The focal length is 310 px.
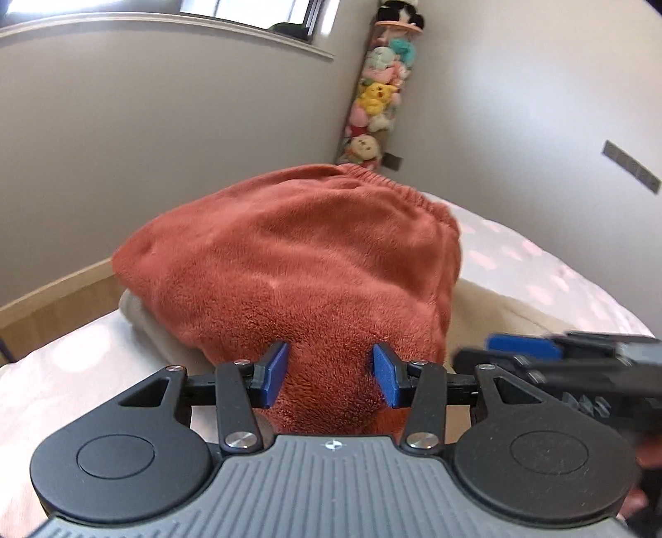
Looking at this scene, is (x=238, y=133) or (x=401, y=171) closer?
(x=238, y=133)

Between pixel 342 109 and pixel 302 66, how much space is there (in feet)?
1.413

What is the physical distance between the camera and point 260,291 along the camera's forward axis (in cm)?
16.3

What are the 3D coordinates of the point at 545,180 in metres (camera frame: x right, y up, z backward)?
(1.127, 0.518, -1.287)

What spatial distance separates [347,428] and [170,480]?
10.0 cm

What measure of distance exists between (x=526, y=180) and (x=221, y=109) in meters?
1.504

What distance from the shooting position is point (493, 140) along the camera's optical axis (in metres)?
1.384

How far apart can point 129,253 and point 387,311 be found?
201 mm

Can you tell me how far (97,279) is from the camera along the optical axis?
0.938m

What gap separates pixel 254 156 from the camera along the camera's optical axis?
4.260ft

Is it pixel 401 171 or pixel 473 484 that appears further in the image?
pixel 401 171

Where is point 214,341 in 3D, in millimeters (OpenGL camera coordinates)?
(-63, -34, -158)

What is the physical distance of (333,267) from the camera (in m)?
0.190

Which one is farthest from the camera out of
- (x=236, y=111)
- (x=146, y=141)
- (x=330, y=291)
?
(x=236, y=111)

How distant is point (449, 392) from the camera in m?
0.090

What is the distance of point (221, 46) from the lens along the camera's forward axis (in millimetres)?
848

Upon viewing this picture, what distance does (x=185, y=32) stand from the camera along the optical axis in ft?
2.325

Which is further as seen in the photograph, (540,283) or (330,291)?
(540,283)

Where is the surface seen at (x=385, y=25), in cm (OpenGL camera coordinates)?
(29.4, 138.3, -125.7)

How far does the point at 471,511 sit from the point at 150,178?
47.66 inches

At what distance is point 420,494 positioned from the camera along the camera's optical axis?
0.150 ft

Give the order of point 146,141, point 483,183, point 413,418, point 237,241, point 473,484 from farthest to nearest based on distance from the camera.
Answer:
point 483,183 > point 146,141 > point 237,241 > point 413,418 > point 473,484

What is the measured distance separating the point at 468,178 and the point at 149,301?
171.9 cm
